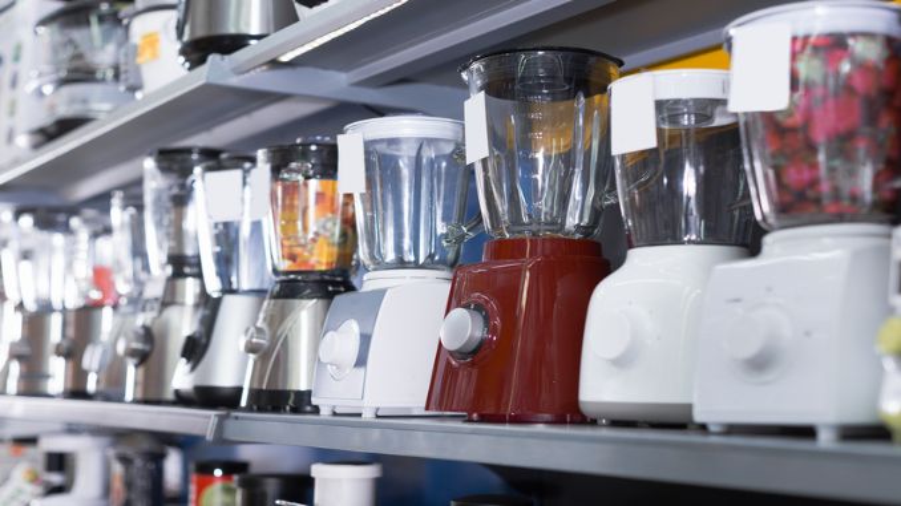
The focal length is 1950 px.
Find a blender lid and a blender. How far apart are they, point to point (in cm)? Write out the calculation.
Blender lid: pixel (541, 51), depth ≈ 204.1 cm
Blender: pixel (528, 237), depth ≈ 205.3 cm
Difference across the image ≈ 19.5 cm
Depth difference = 205.3 − 204.1 = 1.2 cm
Total distance = √(difference across the image² + depth difference²) = √(19.5² + 1.2²) = 19.5 cm
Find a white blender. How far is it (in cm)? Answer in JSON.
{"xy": [665, 242], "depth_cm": 191.4}
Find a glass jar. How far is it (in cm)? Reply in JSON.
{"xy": [544, 140], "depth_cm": 212.2}
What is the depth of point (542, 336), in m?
1.940
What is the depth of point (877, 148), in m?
1.709
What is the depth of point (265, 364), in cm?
232.4
